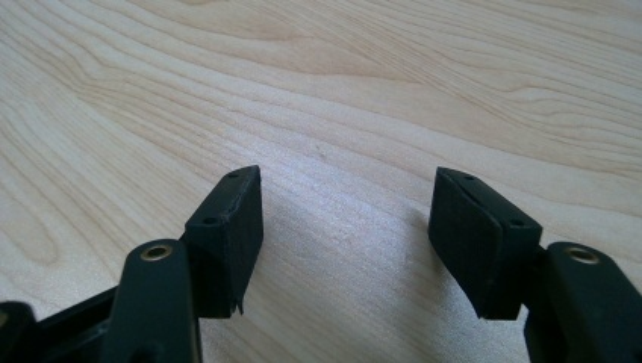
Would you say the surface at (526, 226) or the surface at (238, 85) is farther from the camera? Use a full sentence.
Between the surface at (526, 226) and the surface at (238, 85), the more distant from the lens is the surface at (238, 85).
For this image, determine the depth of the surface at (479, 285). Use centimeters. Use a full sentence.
Looking through the camera, the surface at (479, 285) is about 7.3 centimetres away.
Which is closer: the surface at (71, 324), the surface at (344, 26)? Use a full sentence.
Of the surface at (344, 26) and the surface at (71, 324), the one nearer the lens is the surface at (71, 324).
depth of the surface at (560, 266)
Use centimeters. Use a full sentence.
The range from the camera to the surface at (560, 266) is 6.1 centimetres.
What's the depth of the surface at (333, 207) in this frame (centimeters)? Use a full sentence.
From where the picture was taken, the surface at (333, 207) is about 11.2 centimetres away.
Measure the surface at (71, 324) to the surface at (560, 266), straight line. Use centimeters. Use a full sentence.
The real-world distance between the surface at (71, 324) and the surface at (560, 266) is approximately 9.1 centimetres.
